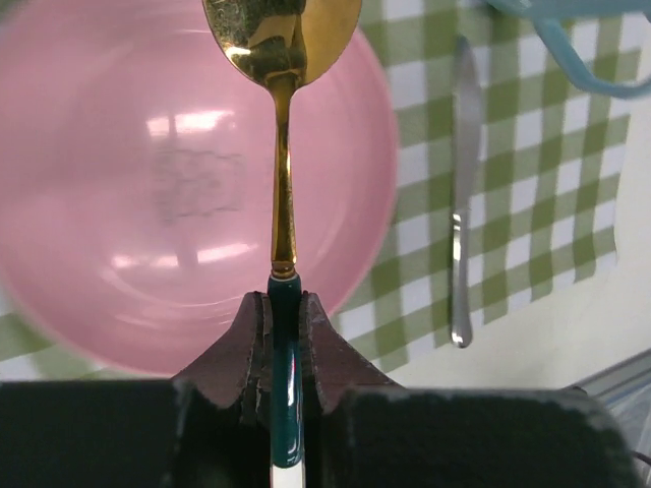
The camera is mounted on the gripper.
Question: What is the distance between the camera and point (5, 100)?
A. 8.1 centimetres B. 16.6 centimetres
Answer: B.

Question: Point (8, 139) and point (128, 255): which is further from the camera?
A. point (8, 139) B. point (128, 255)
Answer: B.

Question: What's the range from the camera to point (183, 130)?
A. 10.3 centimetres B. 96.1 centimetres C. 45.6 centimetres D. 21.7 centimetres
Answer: D.

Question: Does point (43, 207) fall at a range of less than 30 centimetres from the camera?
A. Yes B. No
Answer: A.

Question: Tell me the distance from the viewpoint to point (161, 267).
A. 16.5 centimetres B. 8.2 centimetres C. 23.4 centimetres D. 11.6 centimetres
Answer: C.

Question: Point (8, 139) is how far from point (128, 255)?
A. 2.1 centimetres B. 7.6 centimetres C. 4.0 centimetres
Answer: B.

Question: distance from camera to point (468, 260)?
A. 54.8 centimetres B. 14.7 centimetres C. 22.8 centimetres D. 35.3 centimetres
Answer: D.

